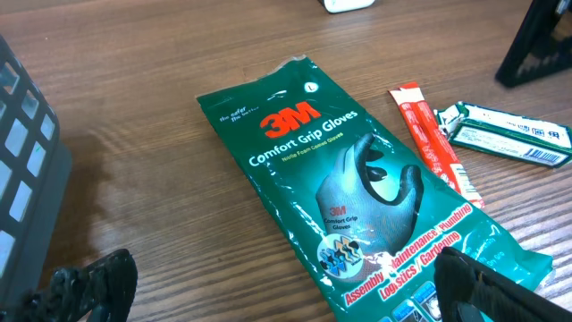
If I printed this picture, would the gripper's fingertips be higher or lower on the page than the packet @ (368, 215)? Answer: In the picture, the gripper's fingertips appear lower than the packet @ (368, 215).
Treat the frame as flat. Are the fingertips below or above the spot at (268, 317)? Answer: In the frame, the fingertips are above the spot at (268, 317).
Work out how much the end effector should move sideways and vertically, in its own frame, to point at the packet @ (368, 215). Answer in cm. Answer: It's 6.1 cm right and 5.9 cm down.
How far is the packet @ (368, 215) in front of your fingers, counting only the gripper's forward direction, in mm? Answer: Approximately 106 mm.
